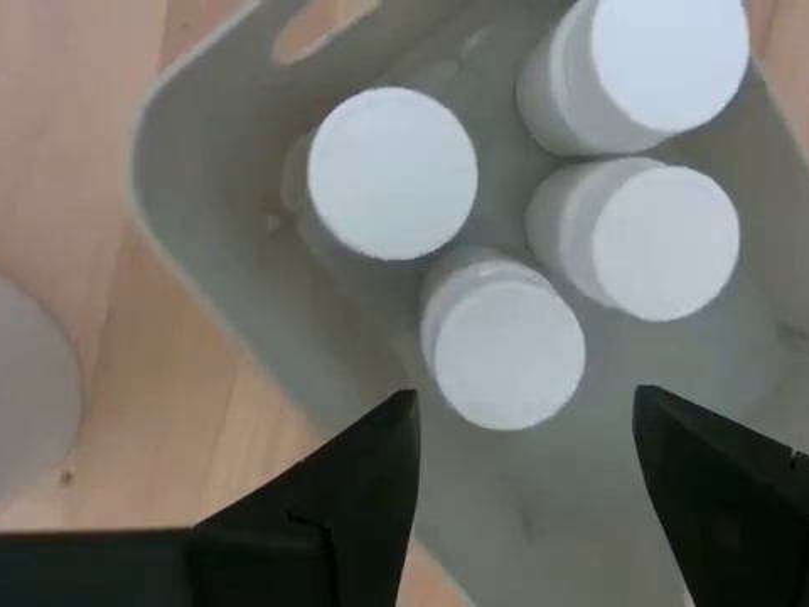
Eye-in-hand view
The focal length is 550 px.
Prompt: Compute the lateral displacement of the round white bottle at pixel (634, 235) from the center of the fingertips. Measure in metres. No need to be exact. Tell me briefly.
Response: That's 0.03 metres to the right.

Prompt: In the robot's wrist image, does the tool tip move up or down to aim at the round white bottle at pixel (634, 235)? Tell me briefly.
Response: I'd say up.

Prompt: Along the gripper's pointing direction, would the round white bottle at pixel (634, 235) lie beyond a 0.02 metres advance? Return a boolean.
Response: True

